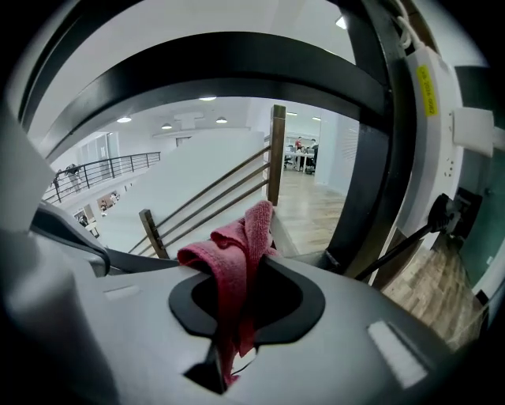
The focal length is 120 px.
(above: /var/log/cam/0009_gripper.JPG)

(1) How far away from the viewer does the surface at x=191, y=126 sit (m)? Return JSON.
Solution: {"value_m": 4.4}
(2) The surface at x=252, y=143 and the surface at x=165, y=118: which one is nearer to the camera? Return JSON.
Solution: {"value": "surface at x=252, y=143"}
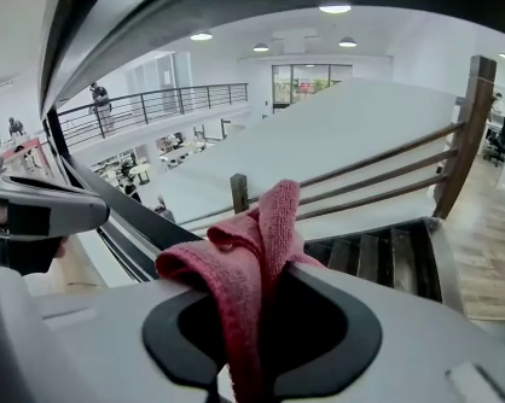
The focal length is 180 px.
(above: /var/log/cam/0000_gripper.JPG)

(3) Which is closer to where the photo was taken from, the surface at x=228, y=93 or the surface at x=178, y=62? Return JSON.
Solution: {"value": "surface at x=178, y=62"}
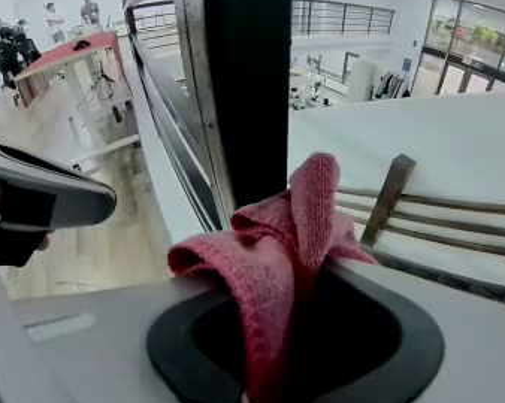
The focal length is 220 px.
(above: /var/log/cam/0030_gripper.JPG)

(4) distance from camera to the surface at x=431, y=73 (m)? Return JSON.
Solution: {"value_m": 4.4}
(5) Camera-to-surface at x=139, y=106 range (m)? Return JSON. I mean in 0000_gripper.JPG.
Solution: {"value_m": 4.0}
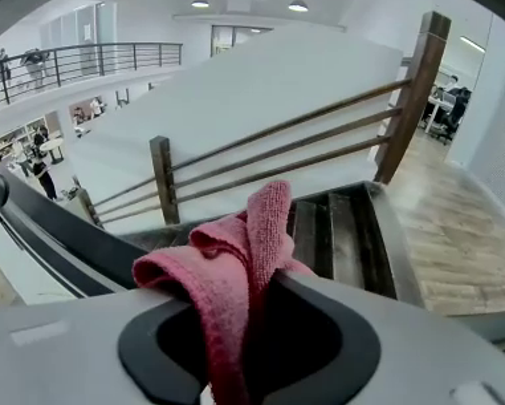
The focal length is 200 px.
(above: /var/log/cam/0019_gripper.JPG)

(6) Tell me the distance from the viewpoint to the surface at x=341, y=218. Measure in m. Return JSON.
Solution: {"value_m": 1.2}
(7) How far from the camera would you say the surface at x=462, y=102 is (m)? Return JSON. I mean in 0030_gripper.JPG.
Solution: {"value_m": 0.8}
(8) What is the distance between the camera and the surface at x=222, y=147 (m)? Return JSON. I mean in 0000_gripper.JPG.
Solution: {"value_m": 1.9}
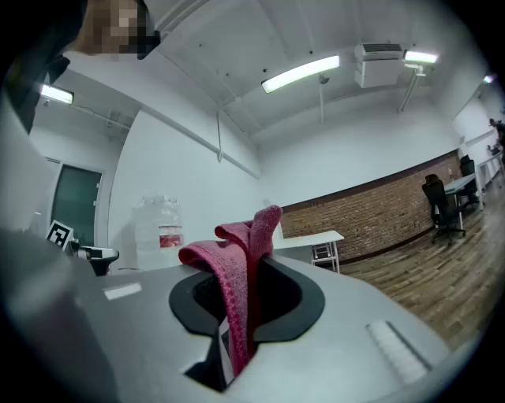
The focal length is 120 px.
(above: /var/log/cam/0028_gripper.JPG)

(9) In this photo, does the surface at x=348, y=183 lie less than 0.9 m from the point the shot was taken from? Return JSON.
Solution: {"value": false}
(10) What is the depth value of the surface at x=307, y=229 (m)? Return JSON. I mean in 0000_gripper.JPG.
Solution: {"value_m": 1.8}
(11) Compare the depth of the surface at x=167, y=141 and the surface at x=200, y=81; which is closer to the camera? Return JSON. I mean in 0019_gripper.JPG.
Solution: {"value": "surface at x=200, y=81"}
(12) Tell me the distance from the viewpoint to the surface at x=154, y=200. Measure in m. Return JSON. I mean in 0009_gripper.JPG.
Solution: {"value_m": 1.4}
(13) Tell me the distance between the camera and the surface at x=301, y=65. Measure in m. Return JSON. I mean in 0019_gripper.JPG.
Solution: {"value_m": 1.0}
